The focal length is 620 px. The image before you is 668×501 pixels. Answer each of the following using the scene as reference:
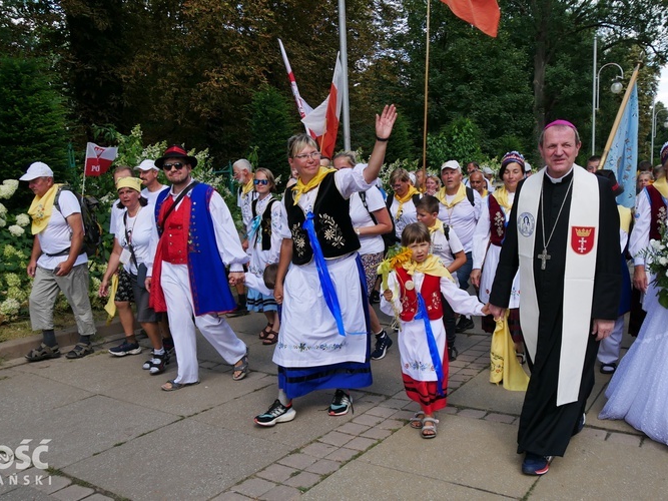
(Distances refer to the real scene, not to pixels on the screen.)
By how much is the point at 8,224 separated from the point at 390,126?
21.6 ft

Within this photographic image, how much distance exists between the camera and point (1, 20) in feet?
48.0

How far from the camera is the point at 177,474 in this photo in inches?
153

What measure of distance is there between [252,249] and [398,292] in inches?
138

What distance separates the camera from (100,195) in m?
10.00

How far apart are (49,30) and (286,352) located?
14356mm

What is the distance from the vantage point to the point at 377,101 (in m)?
31.7

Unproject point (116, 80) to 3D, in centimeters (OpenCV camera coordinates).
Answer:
(-614, -480, 1759)

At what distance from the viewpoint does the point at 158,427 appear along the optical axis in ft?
15.4

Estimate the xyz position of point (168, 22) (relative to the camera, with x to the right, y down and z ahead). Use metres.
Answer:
(-4.75, -6.56, 17.91)

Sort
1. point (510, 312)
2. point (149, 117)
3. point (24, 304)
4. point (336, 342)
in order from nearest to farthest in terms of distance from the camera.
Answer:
point (336, 342) < point (510, 312) < point (24, 304) < point (149, 117)

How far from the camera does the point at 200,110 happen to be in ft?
60.6

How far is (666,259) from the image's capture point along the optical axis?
394 cm

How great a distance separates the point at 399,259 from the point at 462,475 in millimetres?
1540

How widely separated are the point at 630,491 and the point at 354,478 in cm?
152

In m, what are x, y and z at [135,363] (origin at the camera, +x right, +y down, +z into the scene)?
(-2.08, 1.18, 6.54)

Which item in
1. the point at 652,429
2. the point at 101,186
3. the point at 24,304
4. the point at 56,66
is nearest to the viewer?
the point at 652,429

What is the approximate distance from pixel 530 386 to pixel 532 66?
39696mm

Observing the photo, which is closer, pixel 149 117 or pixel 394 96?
pixel 149 117

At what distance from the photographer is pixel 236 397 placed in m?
5.32

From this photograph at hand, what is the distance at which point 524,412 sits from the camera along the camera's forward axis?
12.2 ft

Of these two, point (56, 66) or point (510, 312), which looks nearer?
point (510, 312)

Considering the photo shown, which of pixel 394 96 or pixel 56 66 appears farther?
pixel 394 96
